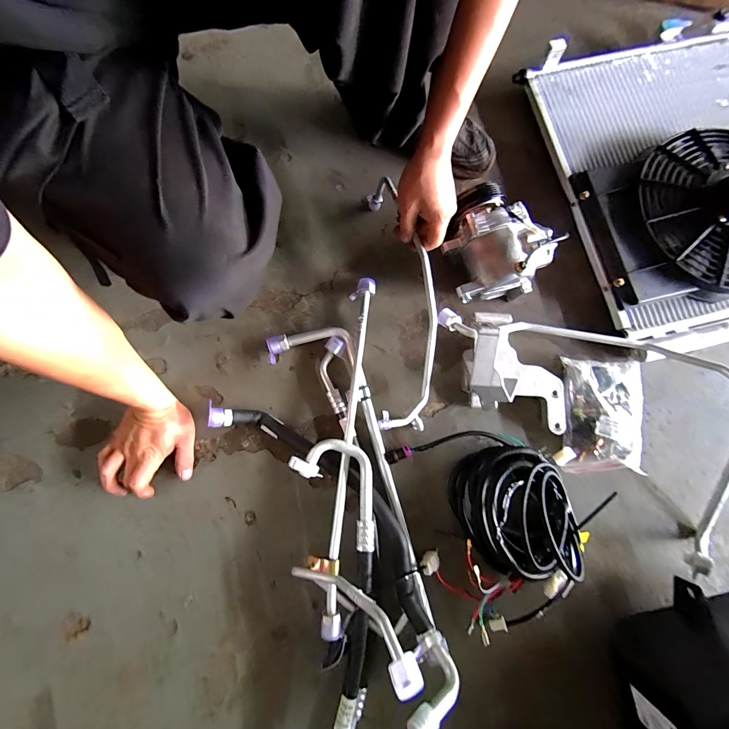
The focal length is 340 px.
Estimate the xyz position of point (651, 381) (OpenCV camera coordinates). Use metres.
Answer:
(0.468, 0.028, 0.552)

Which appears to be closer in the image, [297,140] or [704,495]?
[704,495]

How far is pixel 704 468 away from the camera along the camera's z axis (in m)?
0.525

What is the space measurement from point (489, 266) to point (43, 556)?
2.502 ft

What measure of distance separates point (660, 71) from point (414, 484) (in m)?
0.885

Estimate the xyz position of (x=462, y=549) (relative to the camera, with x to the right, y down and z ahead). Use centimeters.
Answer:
(14.1, 26.4, 48.5)

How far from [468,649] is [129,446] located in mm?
560

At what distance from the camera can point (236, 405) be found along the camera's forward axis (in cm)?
53.4

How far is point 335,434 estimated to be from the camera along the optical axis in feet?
1.748

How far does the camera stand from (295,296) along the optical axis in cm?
57.3

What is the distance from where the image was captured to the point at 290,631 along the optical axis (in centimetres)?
47.0

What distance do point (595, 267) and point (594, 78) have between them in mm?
382

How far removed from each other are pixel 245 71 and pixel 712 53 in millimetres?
893

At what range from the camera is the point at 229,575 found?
1.568 feet

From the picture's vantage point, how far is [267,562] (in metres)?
0.486

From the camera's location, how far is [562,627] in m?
0.479

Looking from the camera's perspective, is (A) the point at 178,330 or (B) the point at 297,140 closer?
(A) the point at 178,330

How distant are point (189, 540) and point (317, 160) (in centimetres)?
67.3

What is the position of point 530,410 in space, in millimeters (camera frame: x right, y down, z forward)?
(268, 74, 545)

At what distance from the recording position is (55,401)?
0.524m

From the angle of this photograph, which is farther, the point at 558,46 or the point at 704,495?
the point at 558,46
